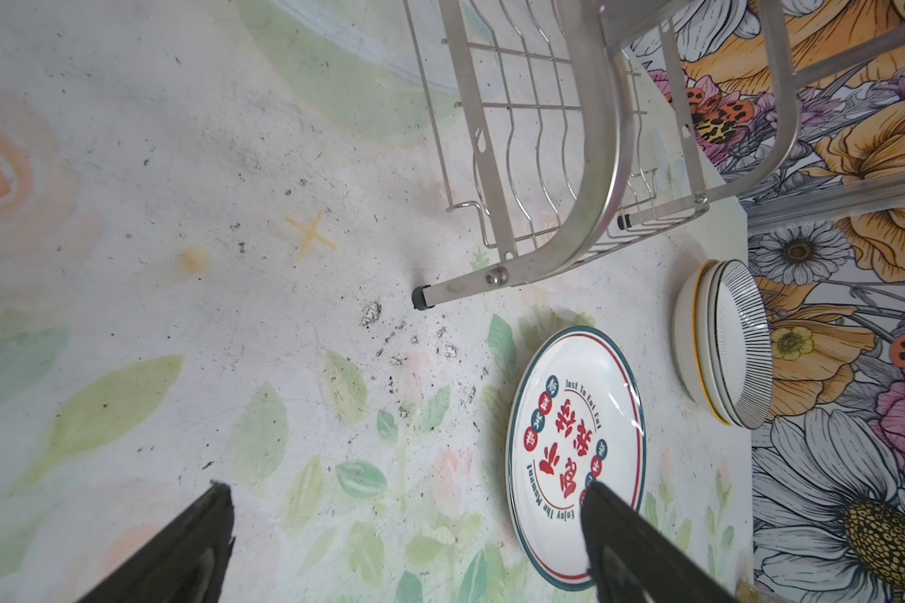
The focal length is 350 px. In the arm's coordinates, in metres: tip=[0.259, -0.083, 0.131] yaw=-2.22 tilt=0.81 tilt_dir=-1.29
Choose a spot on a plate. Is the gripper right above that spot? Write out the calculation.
Plate: at (578, 435)
Spot straight below the gripper: (287, 434)
Offset right in the image ≈ 0.252 m
Offset up in the image ≈ -0.024 m
Image right, in the arm's axes = (cos(yaw), sin(yaw)) = (cos(-2.22), sin(-2.22)) = (-0.605, -0.797)
Image up, in the arm's axes = (-sin(yaw), cos(yaw)) = (0.797, -0.605)
Move = offset right * image right + offset up * image up = 0.252 * (-0.605, -0.797) + (-0.024) * (0.797, -0.605) = (-0.172, -0.186) m
Target = tip + move = (0.259, -0.083) + (-0.172, -0.186) = (0.087, -0.269) m
Length of the move = sqrt((-0.172)^2 + (-0.186)^2) = 0.253 m
Lined up (within 0.02 m)? 0.253 >= 0.02, so no
